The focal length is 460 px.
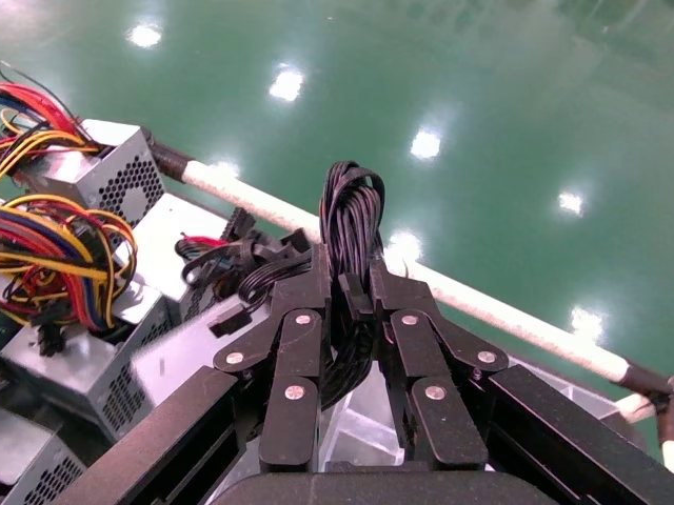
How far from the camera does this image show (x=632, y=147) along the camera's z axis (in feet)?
8.899

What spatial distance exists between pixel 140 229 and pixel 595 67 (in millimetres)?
3686

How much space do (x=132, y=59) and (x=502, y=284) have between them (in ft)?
6.102

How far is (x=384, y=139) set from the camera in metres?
2.172

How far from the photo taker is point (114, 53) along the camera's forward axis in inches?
78.77

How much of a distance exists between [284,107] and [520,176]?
1.185 meters

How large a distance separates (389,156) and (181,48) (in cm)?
110.8

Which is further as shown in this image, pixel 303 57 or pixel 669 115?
pixel 669 115

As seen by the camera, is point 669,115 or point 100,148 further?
point 669,115

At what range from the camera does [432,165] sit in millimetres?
2148

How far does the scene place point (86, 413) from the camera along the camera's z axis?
0.301 meters

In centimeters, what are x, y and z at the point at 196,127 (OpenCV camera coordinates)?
(-58.1, -51.4, 187.1)

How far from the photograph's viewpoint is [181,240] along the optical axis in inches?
13.43

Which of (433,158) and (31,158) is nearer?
(31,158)

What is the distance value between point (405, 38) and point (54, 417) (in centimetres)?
293.1

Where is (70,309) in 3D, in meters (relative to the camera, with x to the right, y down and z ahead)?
(-0.163, 0.035, 0.272)

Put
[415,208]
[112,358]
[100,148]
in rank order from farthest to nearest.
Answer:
[415,208] → [100,148] → [112,358]

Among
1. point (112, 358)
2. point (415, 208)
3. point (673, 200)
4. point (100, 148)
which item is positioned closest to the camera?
point (112, 358)

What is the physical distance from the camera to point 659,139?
2844 millimetres

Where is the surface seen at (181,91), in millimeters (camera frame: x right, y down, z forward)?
(-679, -705, 1977)

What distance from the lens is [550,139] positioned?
2547 mm

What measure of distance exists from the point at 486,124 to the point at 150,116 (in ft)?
5.506

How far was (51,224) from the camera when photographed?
9.12 inches
